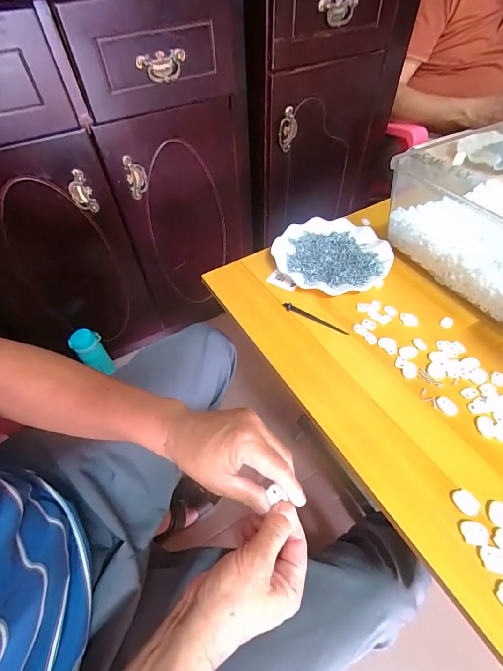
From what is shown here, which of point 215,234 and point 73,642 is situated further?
point 215,234

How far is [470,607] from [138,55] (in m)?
0.833

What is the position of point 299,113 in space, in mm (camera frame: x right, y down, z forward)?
(111, -515, 779)

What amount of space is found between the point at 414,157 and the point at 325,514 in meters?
0.869

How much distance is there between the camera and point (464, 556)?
0.305 meters

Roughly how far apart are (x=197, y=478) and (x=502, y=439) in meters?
0.332

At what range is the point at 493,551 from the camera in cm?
30.4

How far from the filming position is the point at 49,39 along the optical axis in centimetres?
50.6

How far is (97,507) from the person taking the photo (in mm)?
396

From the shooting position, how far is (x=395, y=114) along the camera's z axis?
0.906 m

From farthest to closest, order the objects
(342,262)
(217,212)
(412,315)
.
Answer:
(217,212), (342,262), (412,315)

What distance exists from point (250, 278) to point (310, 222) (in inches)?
6.36

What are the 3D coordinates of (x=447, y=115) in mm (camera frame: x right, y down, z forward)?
(504, -563, 861)

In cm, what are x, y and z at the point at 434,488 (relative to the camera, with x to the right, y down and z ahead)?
(18.8, 15.6, 34.4)

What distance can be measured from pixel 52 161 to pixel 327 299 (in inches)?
22.00

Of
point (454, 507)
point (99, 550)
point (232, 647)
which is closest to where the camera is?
point (232, 647)

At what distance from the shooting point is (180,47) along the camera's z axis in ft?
1.924

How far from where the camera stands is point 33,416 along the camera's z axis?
34.7cm

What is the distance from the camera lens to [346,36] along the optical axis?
2.248 feet

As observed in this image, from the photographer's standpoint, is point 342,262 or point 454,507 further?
point 342,262

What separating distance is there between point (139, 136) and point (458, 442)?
735mm

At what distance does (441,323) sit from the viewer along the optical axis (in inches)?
18.65

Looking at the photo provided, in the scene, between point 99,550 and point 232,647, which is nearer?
point 232,647
